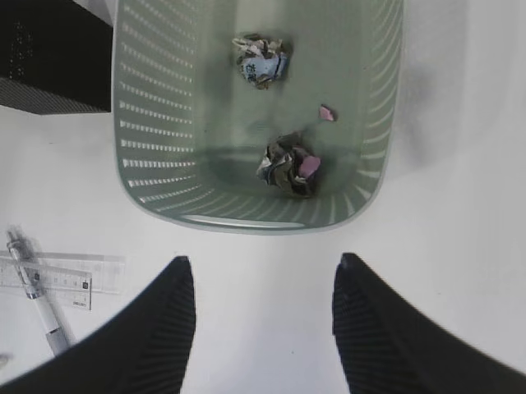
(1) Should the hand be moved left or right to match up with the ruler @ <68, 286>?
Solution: left
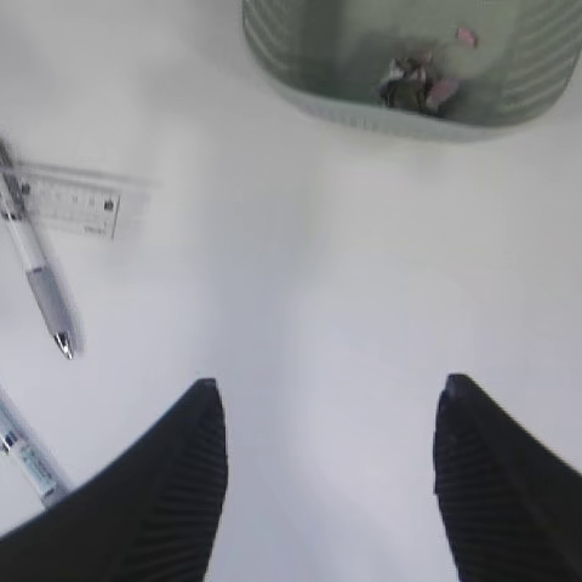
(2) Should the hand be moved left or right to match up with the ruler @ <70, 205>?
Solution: left
